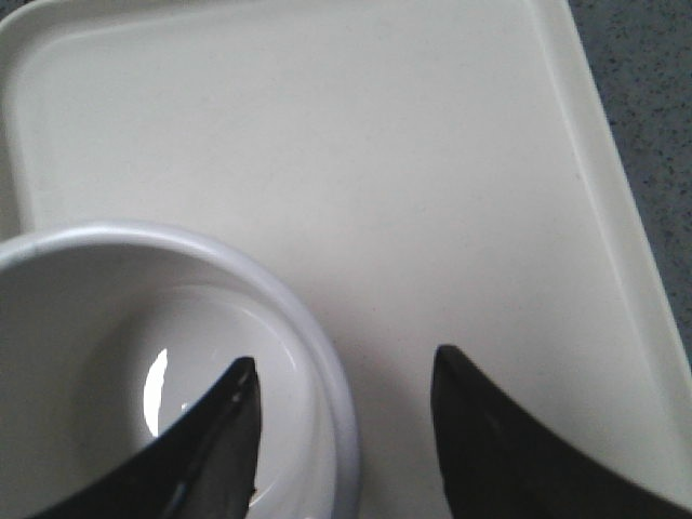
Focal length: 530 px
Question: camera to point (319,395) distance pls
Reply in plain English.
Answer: Somewhere near 7.3 inches.

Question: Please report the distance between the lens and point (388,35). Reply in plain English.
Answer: Point (388,35) sits about 8.3 inches away.

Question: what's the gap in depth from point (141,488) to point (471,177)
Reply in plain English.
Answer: 5.3 inches, approximately.

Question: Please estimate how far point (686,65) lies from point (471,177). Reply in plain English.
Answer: It comes to 4.2 inches.

